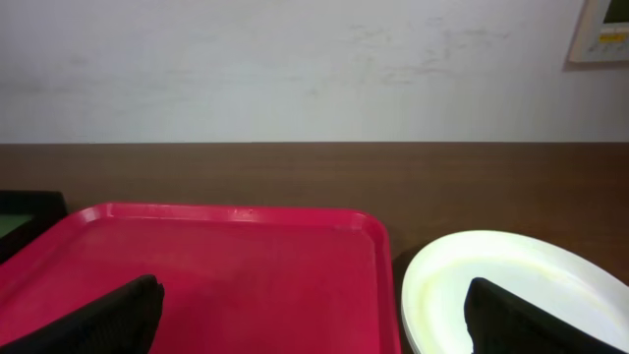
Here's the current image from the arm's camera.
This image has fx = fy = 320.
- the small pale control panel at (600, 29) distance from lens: 47 centimetres
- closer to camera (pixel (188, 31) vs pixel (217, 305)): pixel (217, 305)
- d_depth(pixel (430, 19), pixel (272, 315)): 21 centimetres
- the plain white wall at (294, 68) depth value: 57 centimetres
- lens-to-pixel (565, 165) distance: 50 centimetres
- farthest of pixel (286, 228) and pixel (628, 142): pixel (628, 142)
